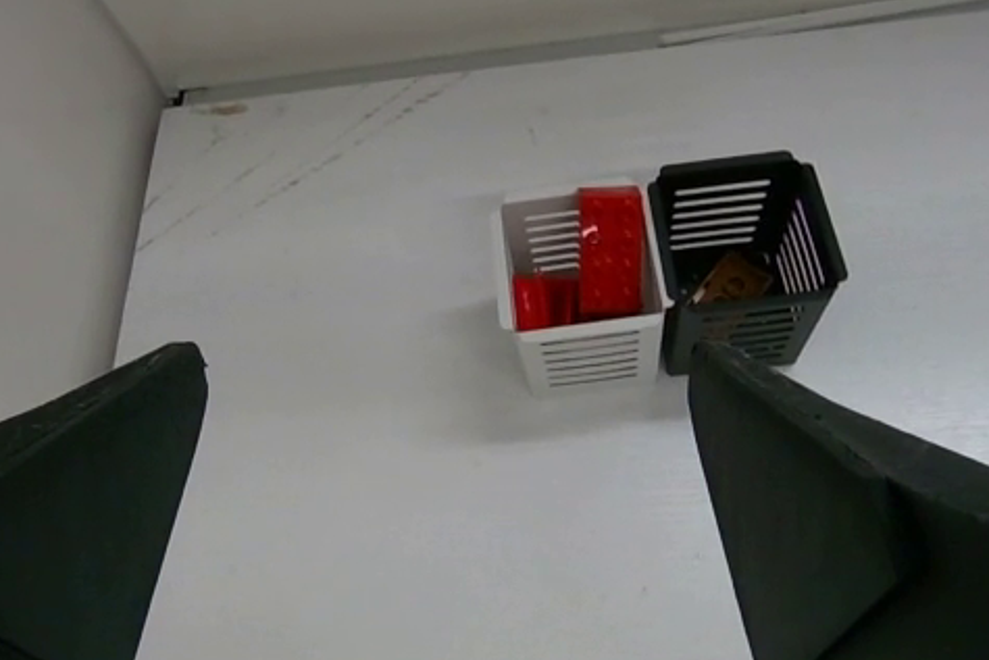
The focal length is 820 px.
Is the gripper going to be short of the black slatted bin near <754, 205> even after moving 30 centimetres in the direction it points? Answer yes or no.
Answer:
No.
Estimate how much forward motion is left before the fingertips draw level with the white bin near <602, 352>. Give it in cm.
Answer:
15.6 centimetres.
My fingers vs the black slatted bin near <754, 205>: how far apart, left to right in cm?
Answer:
Right: 16.5 centimetres.
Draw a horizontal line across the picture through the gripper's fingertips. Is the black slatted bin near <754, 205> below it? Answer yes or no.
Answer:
No.
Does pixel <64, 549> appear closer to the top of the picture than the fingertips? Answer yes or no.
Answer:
No.
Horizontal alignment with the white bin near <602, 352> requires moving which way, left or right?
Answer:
Right.
